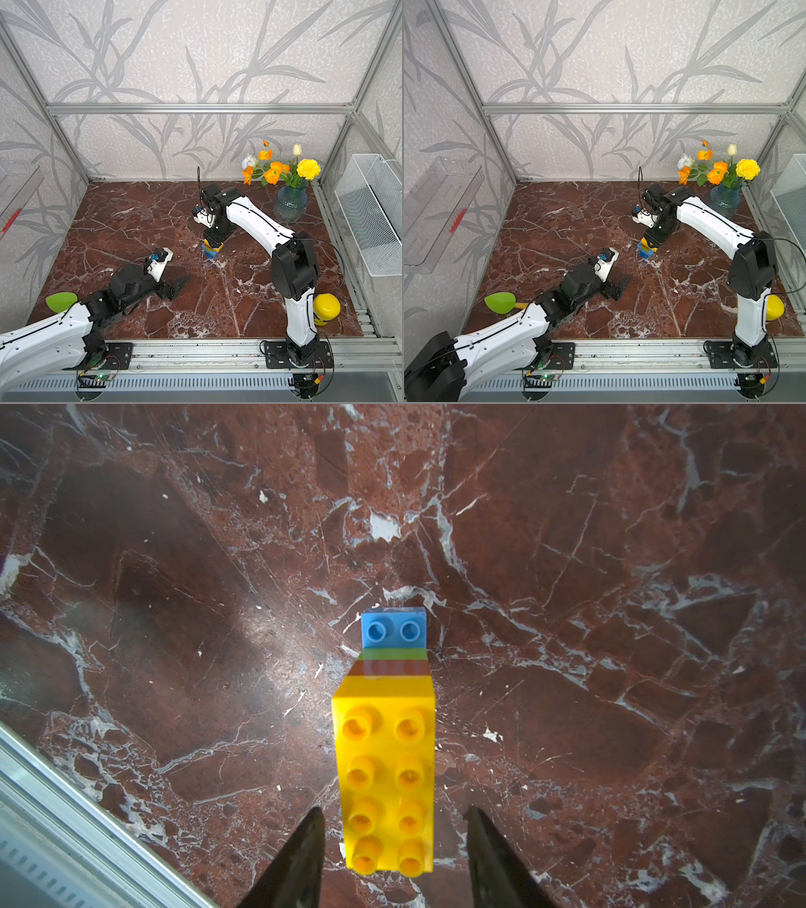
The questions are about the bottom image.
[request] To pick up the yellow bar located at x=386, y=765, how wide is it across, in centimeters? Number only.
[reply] 3.0
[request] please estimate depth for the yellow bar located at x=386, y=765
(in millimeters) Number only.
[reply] 90
